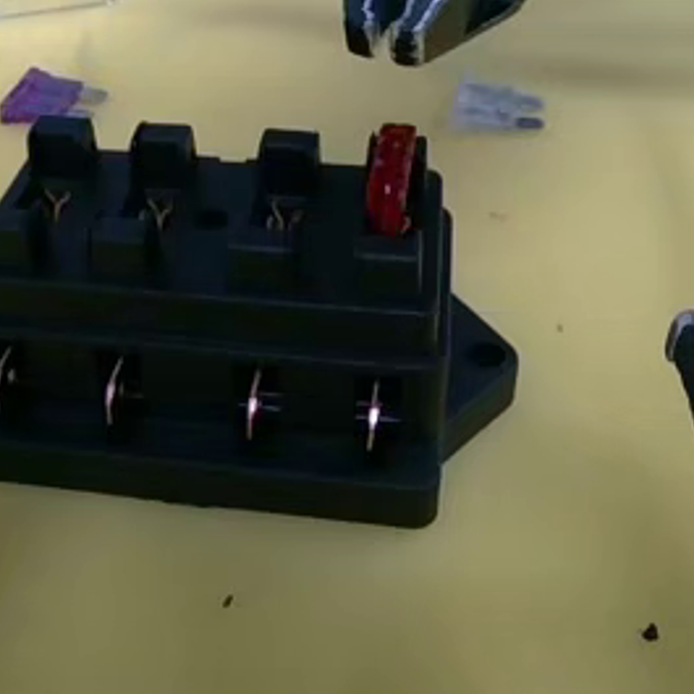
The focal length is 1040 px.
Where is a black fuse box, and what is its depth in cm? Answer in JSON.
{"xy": [216, 331], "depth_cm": 13.0}
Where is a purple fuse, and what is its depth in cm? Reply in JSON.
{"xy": [43, 92], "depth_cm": 22.6}
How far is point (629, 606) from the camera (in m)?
0.12
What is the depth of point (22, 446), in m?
0.14
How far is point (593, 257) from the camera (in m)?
0.17
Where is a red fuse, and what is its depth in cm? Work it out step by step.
Location: (391, 176)
Endpoints: (385, 234), (394, 124)
Apparent size = sqrt((394 - 385)^2 + (234 - 124)^2) = 110 px
Real size: about 1.4 cm
Distance from the camera = focal length * real size / apparent size = 1040 * 1.4 / 110 = 13.2 cm
